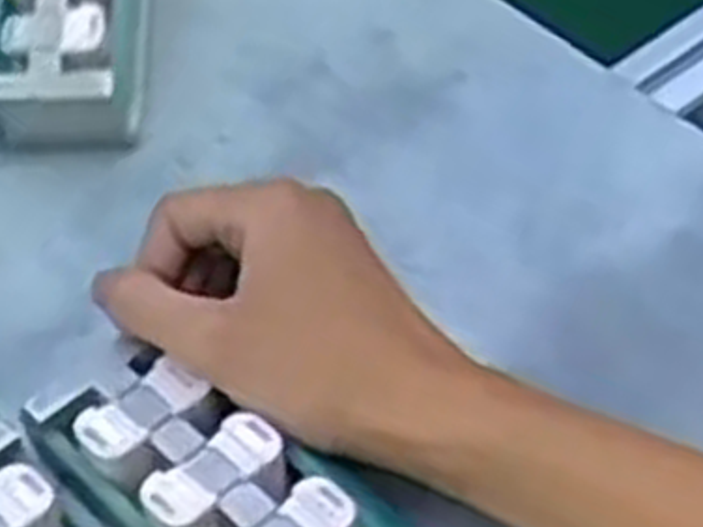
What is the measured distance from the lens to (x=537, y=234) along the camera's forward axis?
0.570m

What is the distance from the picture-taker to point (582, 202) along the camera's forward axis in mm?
584

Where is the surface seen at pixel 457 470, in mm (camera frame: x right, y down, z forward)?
(32, 63, 459)

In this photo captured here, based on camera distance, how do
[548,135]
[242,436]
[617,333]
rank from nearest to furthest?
[242,436] < [617,333] < [548,135]

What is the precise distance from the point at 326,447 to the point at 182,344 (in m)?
0.055

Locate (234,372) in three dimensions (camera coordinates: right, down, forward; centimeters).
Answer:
(-3.6, 3.4, 46.6)

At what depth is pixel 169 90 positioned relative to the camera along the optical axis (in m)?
0.628

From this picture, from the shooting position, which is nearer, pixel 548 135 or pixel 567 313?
pixel 567 313

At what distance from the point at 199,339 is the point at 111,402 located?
0.034 meters

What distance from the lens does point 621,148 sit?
1.988 feet

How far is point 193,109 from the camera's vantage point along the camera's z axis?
62.2 centimetres

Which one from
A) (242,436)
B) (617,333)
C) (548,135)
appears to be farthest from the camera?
(548,135)

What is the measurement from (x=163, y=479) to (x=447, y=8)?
0.982 feet

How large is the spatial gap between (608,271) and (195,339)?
171 millimetres

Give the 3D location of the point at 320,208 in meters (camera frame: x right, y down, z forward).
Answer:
(-0.010, -0.018, 0.495)

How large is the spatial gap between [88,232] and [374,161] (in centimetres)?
11.8

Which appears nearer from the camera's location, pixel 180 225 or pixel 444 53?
pixel 180 225

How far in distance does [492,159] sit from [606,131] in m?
0.051

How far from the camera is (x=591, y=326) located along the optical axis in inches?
21.61

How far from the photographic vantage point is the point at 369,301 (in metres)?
0.483

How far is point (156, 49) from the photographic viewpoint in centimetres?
63.5

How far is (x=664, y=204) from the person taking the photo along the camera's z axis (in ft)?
1.912

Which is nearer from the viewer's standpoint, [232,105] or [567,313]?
[567,313]
